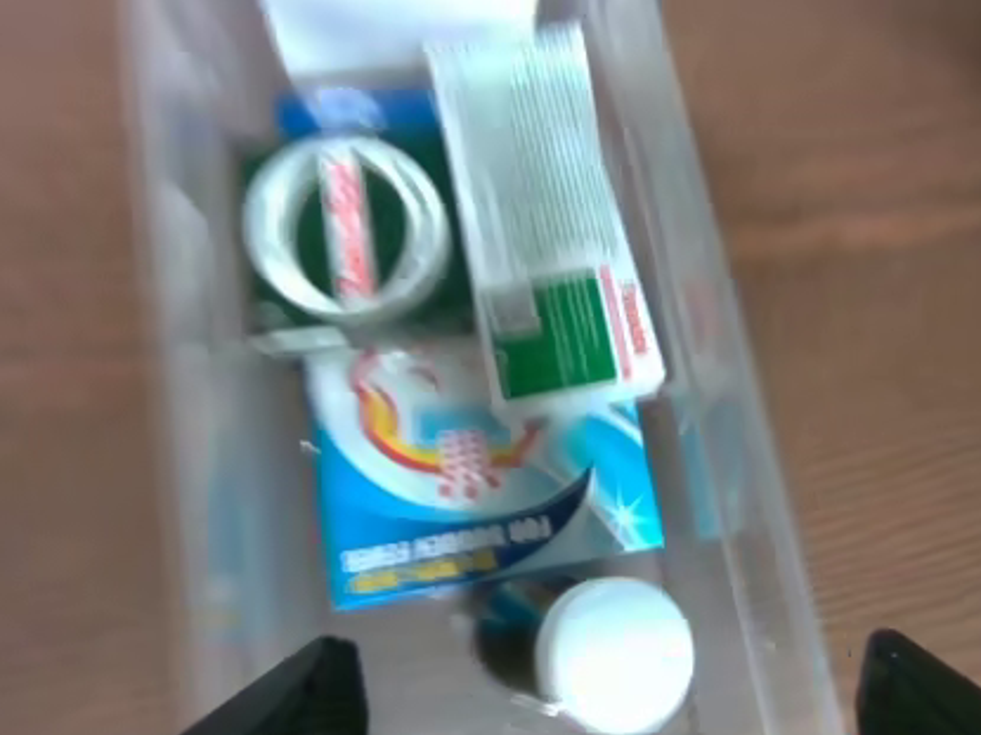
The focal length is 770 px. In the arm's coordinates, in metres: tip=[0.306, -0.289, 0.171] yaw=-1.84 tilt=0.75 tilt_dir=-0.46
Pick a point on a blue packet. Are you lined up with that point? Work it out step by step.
Blue packet: at (485, 497)
Where the gripper would land if lowered straight down: (498, 640)
Gap right in the image ≈ -0.008 m
Gap up in the image ≈ 0.043 m
Image right, in the arm's axes = (cos(yaw), sin(yaw)) = (cos(-1.84), sin(-1.84)) = (-0.266, -0.964)
Image up, in the arm's axes = (-sin(yaw), cos(yaw)) = (0.964, -0.266)
Move = gap right · image right + gap up · image up = -0.008 · (-0.266, -0.964) + 0.043 · (0.964, -0.266) = (0.044, -0.004) m
Goal = tip + move = (0.306, -0.289) + (0.044, -0.004) = (0.350, -0.293) m
Distance to move = √(0.044² + (-0.004)²) = 0.044 m
Lined up (within 0.02 m)? 0.044 ≥ 0.02, so no
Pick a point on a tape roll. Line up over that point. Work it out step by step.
Tape roll: at (343, 225)
Where the gripper would land if lowered straight down: (498, 640)
Gap right in the image ≈ -0.055 m
Gap up in the image ≈ 0.119 m
Image right, in the arm's axes = (cos(yaw), sin(yaw)) = (cos(-1.84), sin(-1.84)) = (-0.266, -0.964)
Image up, in the arm's axes = (-sin(yaw), cos(yaw)) = (0.964, -0.266)
Move = gap right · image right + gap up · image up = -0.055 · (-0.266, -0.964) + 0.119 · (0.964, -0.266) = (0.129, 0.021) m
Goal = tip + move = (0.306, -0.289) + (0.129, 0.021) = (0.435, -0.268) m
Distance to move = √(0.129² + 0.021²) = 0.131 m
Already lined up (within 0.02 m)? 0.131 ≥ 0.02, so no
